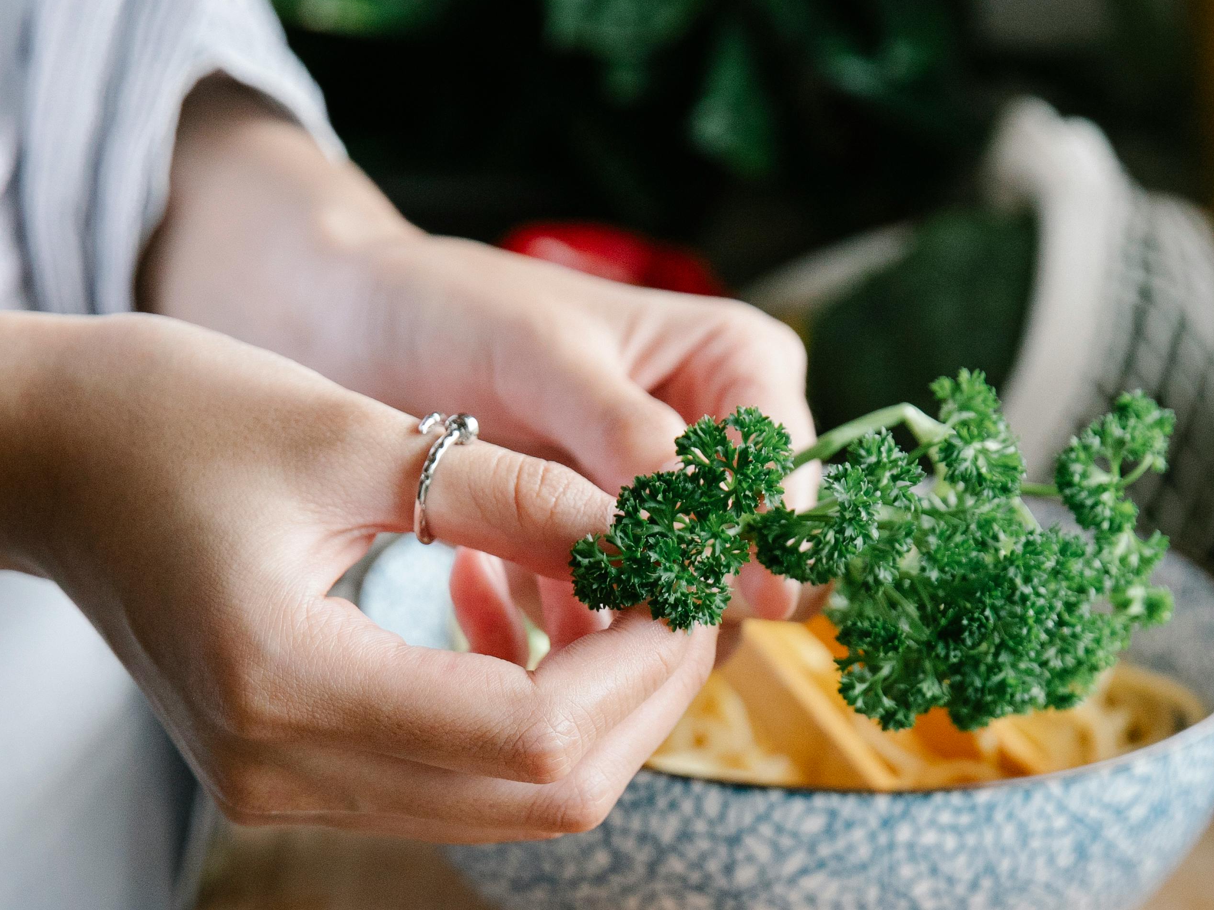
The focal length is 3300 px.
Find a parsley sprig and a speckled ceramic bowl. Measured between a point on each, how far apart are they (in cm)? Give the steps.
Parsley sprig: pixel (910, 551), depth: about 57.3 cm
Speckled ceramic bowl: pixel (901, 841), depth: about 65.5 cm
Offset across the image: about 5.1 cm
Depth offset = 65.5 - 57.3 = 8.2 cm
Total distance = sqrt(offset across the image^2 + depth offset^2) = sqrt(5.1^2 + 8.2^2) = 9.7 cm
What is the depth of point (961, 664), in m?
0.573
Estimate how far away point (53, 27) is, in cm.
68.8
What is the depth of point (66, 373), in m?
0.571
